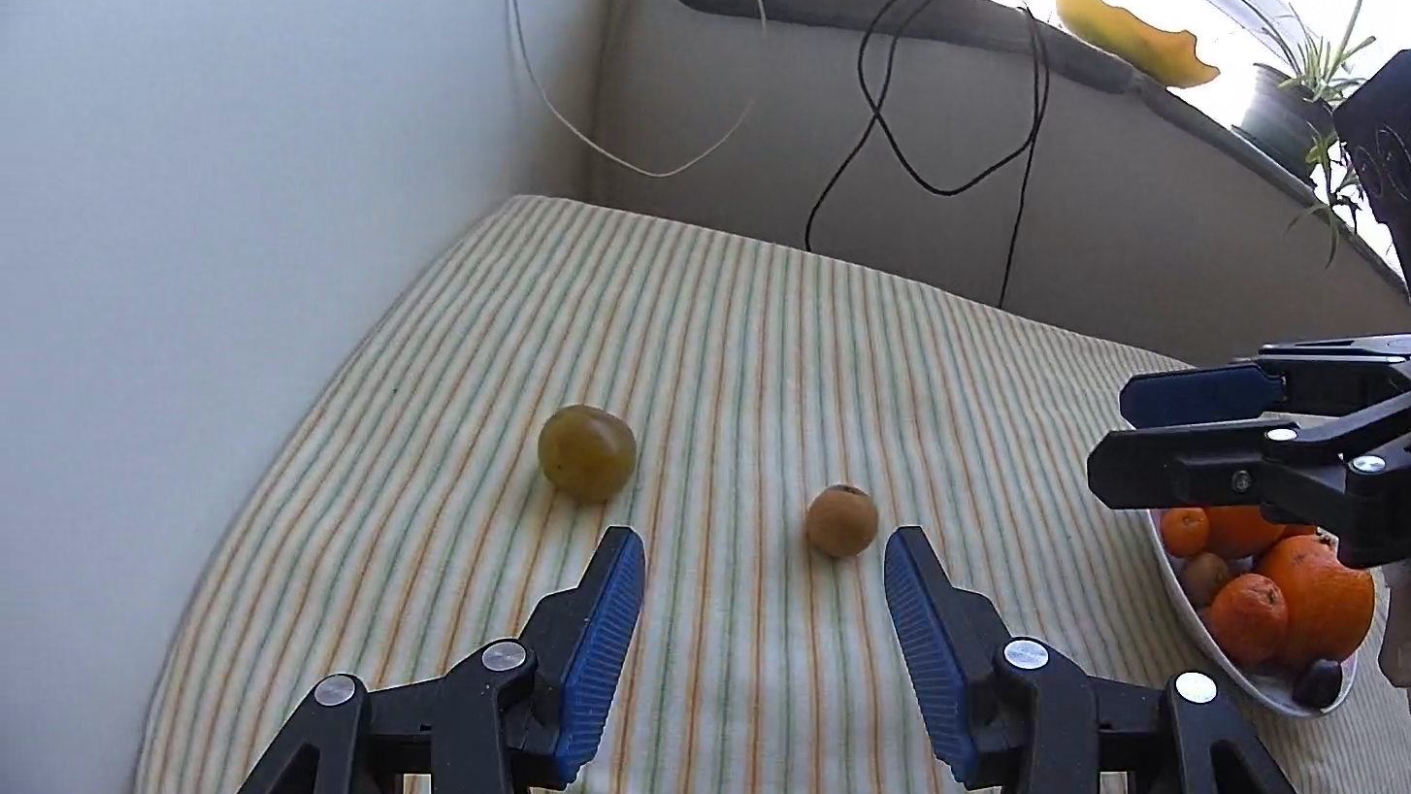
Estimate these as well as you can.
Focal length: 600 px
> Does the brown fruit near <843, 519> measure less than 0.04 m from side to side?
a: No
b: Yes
b
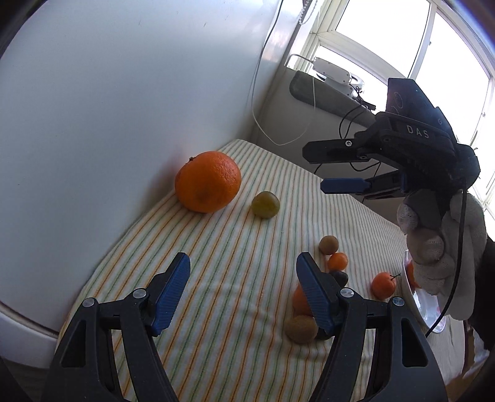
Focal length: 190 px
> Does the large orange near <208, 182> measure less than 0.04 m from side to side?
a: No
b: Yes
a
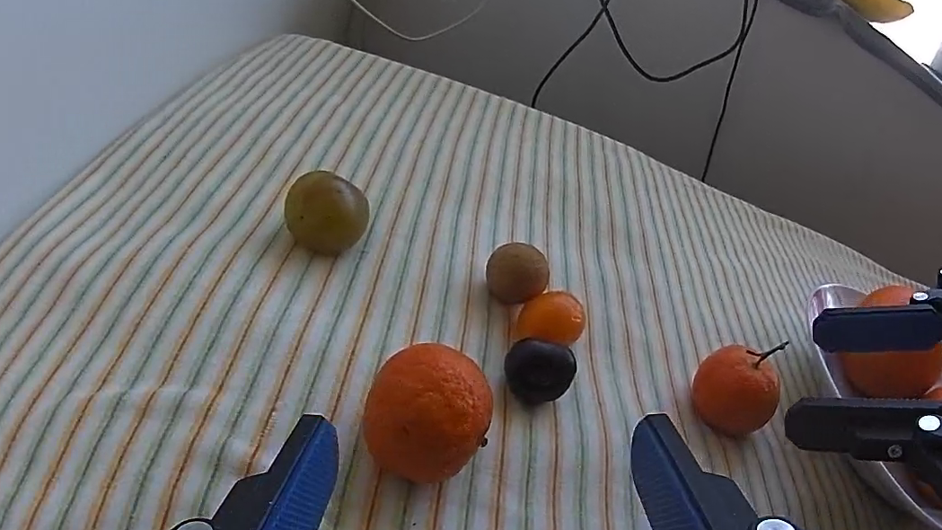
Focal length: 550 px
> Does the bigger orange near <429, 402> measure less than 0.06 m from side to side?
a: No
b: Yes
b
